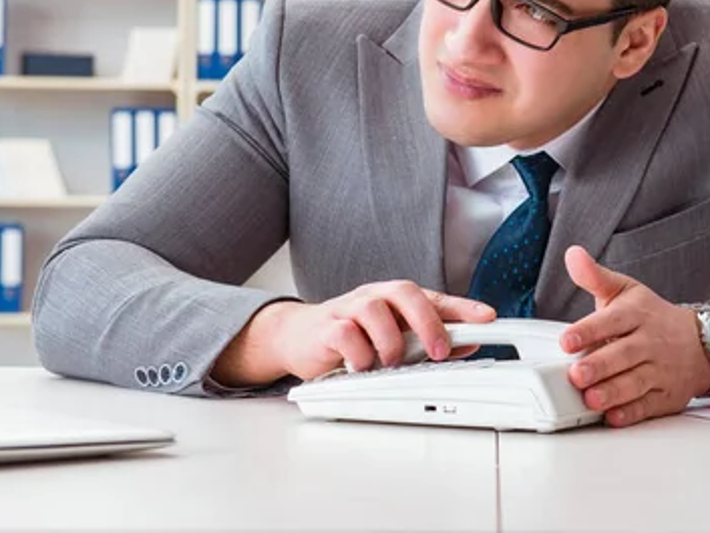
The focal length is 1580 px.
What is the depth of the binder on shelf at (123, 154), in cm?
522.7
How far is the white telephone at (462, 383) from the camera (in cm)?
128.4
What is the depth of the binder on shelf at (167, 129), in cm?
524.2
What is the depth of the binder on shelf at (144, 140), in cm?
523.4
